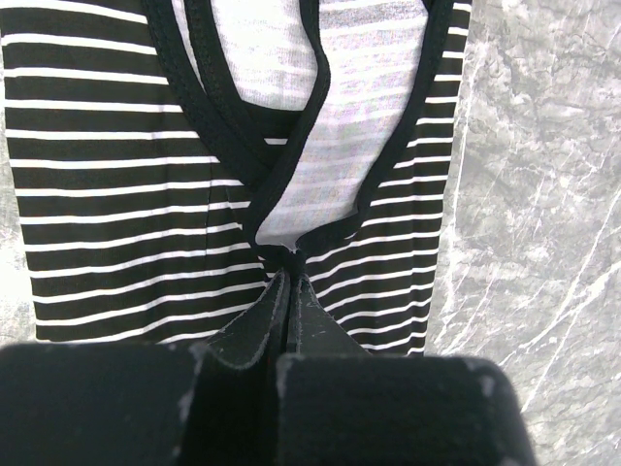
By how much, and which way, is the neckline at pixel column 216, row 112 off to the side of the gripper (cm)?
3.1 cm to the left

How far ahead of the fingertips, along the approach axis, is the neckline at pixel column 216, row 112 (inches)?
Approx. 2.0 in

